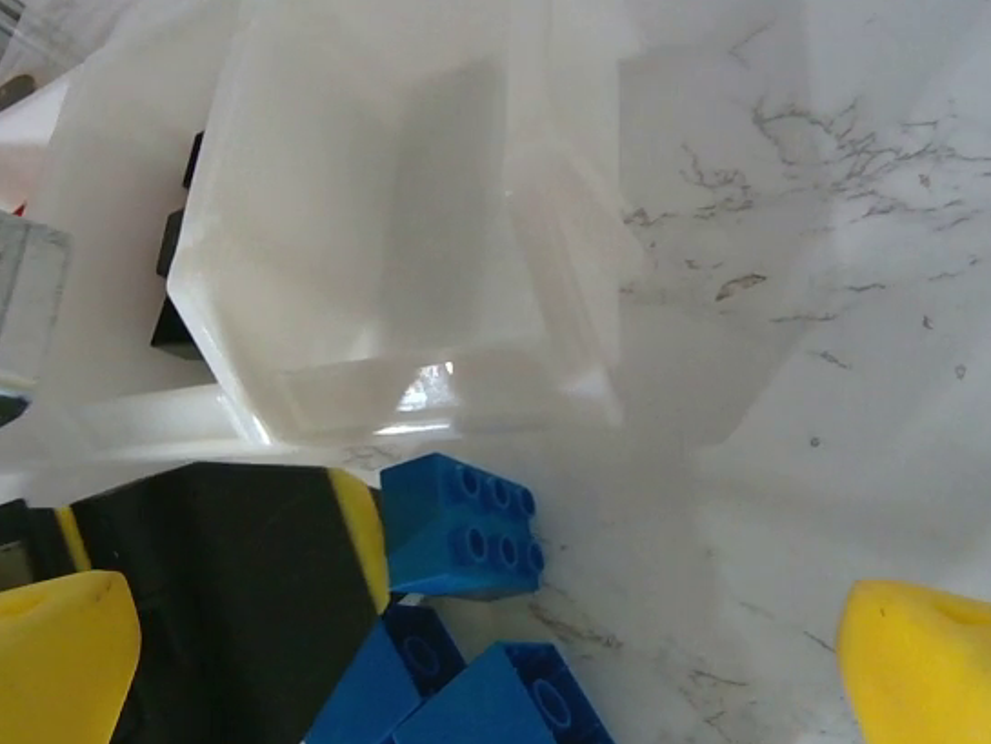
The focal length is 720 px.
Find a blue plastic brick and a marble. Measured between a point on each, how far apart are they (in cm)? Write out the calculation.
Blue plastic brick: at (457, 522), depth ≈ 18.4 cm
Marble: at (840, 382), depth ≈ 18.4 cm
Offset across the image ≈ 10.5 cm
Depth offset = 18.4 - 18.4 = 0.0 cm
Total distance = √(offset across the image² + depth offset²) = √(10.5² + 0.0²) = 10.5 cm
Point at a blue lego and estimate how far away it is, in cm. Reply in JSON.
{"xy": [408, 655], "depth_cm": 19.4}
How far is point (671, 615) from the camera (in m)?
0.186
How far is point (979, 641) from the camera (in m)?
0.072
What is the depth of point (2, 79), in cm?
65.7
